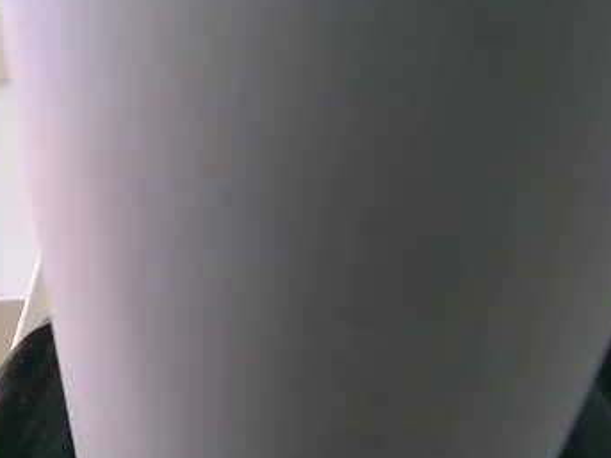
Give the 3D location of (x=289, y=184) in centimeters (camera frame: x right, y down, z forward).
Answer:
(-0.1, -0.3, 4.4)

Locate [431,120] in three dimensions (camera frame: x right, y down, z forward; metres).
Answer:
(0.007, -0.006, 0.042)

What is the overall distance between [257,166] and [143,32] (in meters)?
0.01

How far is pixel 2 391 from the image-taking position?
0.207 feet

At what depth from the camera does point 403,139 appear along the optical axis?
0.04 meters

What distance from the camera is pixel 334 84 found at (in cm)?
4.1

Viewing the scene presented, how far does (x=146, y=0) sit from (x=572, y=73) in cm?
2.4

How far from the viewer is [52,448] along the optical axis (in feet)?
0.19

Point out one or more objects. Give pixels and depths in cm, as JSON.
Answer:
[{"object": "white tube", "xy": [346, 232], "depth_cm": 4.6}]

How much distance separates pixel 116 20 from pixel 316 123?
0.043 feet

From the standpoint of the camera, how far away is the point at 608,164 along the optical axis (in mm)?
47

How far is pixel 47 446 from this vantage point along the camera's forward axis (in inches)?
2.30

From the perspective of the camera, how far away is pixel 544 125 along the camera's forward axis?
44 millimetres

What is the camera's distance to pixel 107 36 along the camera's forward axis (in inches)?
1.65
